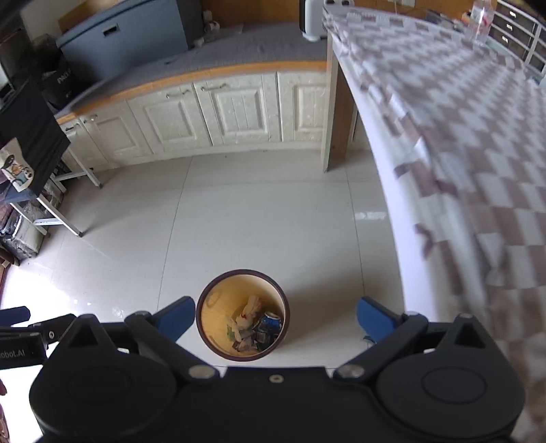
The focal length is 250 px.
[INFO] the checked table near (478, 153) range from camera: 193 millimetres
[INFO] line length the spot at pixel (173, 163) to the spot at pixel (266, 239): 688 millimetres
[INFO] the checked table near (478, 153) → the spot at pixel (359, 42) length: 286 millimetres
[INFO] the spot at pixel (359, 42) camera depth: 323 millimetres
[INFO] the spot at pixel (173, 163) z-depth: 1218 millimetres
